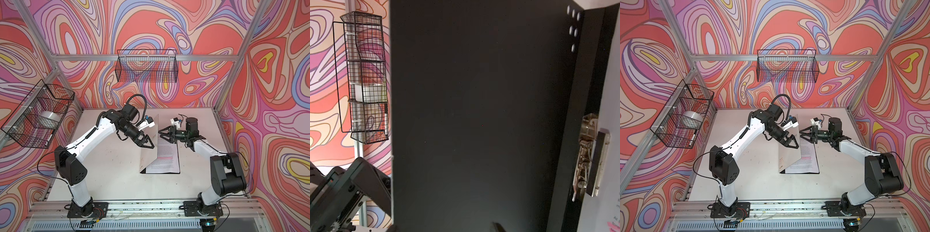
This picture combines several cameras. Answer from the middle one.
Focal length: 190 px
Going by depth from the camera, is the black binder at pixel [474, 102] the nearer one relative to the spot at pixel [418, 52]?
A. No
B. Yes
A.
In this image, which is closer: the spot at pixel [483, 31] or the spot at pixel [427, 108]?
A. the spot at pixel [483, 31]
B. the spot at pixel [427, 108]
B.
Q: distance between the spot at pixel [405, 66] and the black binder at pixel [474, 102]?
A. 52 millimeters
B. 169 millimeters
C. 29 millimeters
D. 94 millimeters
A.
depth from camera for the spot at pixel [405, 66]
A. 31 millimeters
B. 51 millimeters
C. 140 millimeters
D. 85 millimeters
D.
